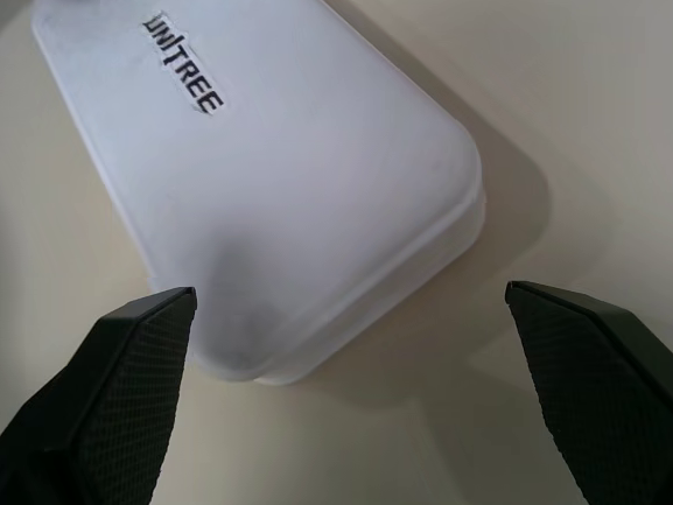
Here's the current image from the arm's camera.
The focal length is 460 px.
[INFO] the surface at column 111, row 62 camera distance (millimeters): 160
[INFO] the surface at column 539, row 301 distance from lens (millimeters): 89
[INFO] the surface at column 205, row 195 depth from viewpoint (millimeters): 121
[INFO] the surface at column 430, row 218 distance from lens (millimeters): 107
